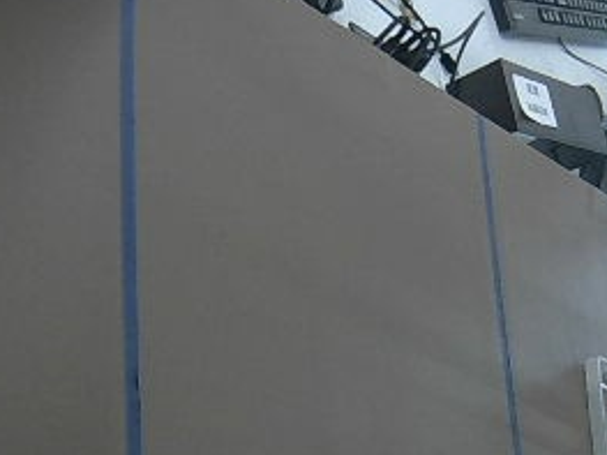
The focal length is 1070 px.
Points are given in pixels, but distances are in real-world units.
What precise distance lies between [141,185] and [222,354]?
0.106 m

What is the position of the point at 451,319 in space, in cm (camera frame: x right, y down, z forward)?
(11.4, 7.1, 82.5)

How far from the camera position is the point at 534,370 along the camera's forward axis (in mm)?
905

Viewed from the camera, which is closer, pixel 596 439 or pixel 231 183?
pixel 231 183

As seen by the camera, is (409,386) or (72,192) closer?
(72,192)

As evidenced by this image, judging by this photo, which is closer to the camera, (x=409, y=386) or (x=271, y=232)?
(x=271, y=232)

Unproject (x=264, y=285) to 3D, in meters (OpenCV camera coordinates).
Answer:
(-0.024, 0.036, 0.668)

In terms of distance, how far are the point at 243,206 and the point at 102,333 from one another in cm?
15.5

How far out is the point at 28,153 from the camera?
0.558 meters

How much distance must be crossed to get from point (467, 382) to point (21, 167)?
0.404 metres

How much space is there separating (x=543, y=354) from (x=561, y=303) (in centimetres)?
7.8

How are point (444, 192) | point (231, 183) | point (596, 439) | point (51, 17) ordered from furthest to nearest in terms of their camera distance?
point (596, 439) > point (444, 192) > point (231, 183) > point (51, 17)

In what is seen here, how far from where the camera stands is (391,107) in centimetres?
85.8

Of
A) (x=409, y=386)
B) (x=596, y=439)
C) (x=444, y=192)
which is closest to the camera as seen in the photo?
(x=409, y=386)

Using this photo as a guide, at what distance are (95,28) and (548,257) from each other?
0.521m

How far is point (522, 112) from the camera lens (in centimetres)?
113.5

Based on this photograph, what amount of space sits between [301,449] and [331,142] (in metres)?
0.236

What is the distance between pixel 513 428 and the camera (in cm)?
84.9

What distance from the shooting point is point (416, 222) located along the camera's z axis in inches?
32.72

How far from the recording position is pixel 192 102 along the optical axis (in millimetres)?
672

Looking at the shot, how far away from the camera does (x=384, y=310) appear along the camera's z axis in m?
0.760

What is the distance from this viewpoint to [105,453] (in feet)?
1.732

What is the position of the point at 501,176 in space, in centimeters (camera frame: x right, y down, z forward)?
(17.7, -4.4, 96.9)
